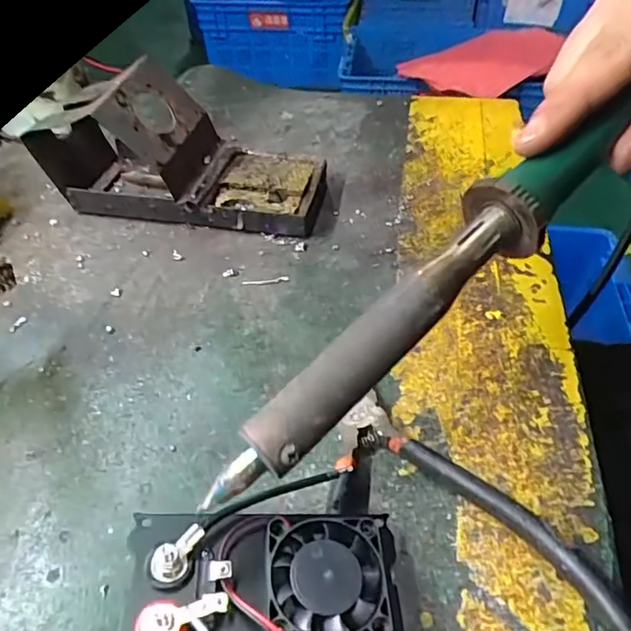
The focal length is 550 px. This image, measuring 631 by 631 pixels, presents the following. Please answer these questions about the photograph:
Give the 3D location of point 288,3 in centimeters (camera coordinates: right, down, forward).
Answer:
(-8.9, -103.8, 182.3)

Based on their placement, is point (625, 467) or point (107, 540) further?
point (625, 467)

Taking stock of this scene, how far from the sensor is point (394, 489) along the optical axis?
0.755ft

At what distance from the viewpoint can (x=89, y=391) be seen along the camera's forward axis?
0.885 ft

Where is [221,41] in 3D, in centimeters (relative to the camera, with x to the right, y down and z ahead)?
(-33.6, -97.6, 195.7)

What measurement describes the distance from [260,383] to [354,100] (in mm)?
300

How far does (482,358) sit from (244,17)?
6.387 feet

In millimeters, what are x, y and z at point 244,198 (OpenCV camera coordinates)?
(-46, -76, 357)

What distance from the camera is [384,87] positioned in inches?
57.38

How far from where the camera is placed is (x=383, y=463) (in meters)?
0.24

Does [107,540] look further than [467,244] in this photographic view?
Yes

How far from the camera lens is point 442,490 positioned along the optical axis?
229 millimetres

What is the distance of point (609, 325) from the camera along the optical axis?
0.86 m

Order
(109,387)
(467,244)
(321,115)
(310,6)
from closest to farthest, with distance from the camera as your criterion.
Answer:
(467,244) → (109,387) → (321,115) → (310,6)

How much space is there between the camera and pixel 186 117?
1.135 feet

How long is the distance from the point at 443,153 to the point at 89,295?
0.27 metres

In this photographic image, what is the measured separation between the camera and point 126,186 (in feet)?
1.26

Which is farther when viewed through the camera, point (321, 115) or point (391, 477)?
point (321, 115)

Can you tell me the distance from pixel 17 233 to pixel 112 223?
61mm

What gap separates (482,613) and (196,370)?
0.16 meters

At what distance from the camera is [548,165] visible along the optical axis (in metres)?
0.20

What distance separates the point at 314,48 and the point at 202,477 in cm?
192.2

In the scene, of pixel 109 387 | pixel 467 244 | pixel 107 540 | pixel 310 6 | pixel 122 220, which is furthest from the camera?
pixel 310 6
